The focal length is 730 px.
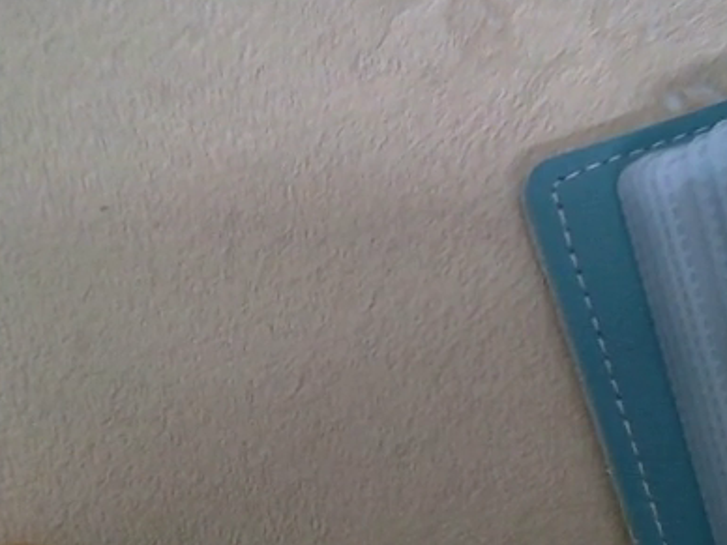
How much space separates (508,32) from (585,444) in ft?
0.188

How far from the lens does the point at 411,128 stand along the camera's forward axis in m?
0.098

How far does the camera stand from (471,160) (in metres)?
0.098

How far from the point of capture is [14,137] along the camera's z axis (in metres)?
0.097

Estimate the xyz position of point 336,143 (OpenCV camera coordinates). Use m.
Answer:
(-0.003, -0.017, 0.098)

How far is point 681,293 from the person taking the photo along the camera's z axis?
0.092 metres

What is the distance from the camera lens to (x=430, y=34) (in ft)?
0.320

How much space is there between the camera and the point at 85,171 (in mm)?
97

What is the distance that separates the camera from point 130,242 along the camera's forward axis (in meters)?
0.098

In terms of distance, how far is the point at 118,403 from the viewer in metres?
0.098

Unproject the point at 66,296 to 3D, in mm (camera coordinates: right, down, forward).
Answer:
(-39, 3, 98)

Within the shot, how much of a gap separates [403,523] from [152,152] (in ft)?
0.196

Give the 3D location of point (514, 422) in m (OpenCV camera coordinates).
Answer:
(0.021, 0.021, 0.099)

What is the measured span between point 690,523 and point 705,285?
33 mm

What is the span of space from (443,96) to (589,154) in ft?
0.069

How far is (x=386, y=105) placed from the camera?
3.85 inches
